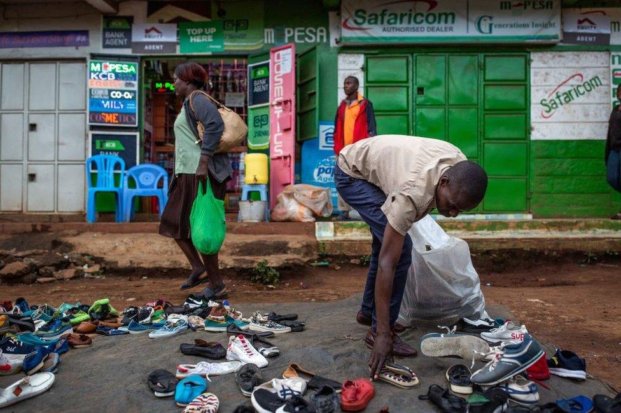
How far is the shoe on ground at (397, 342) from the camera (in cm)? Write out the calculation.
Edges: (365, 336), (417, 352)
True size across the line of sight ≈ 28.3 cm
Size in the image = √((417 − 365)² + (352 − 336)²) = 54 px
Focal length ≈ 530 px
Depth = focal length × true size / size in the image = 530 × 28.3 / 54 = 277.8 cm
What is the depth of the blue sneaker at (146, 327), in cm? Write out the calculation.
Edges: (128, 325), (161, 327)
True size across the line of sight ≈ 21.5 cm
Size in the image = √((161 − 128)² + (327 − 325)²) = 33 px
Depth = focal length × true size / size in the image = 530 × 21.5 / 33 = 345.3 cm
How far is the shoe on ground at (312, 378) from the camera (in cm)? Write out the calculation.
Edges: (285, 369), (339, 392)
True size across the line of sight ≈ 27.2 cm
Size in the image = √((339 − 285)² + (392 − 369)²) = 59 px
Depth = focal length × true size / size in the image = 530 × 27.2 / 59 = 244.3 cm
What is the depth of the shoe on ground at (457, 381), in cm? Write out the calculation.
Edges: (459, 364), (459, 394)
True size across the line of sight ≈ 13.4 cm
Size in the image = 394 − 364 = 30 px
Depth = focal length × true size / size in the image = 530 × 13.4 / 30 = 236.7 cm
